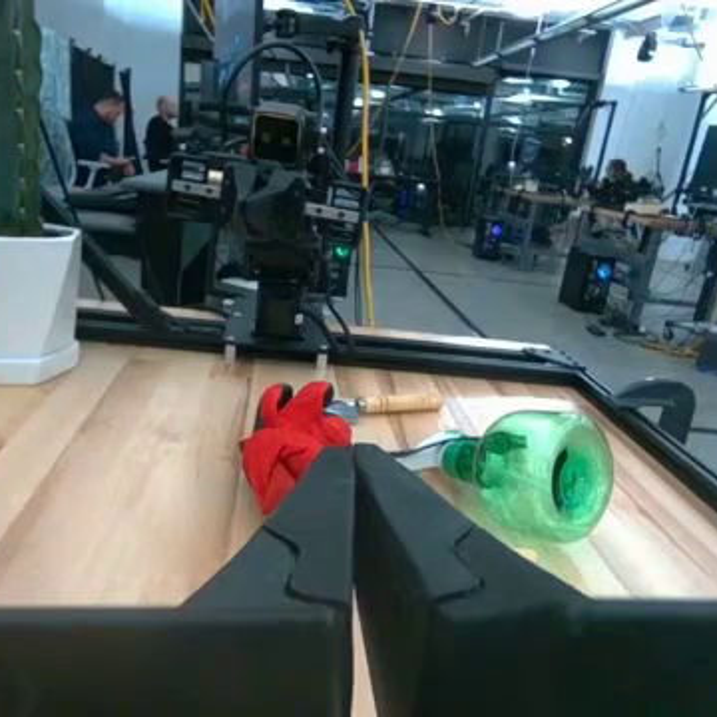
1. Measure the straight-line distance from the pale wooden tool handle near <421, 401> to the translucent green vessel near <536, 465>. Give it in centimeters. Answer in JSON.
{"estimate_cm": 24.5}
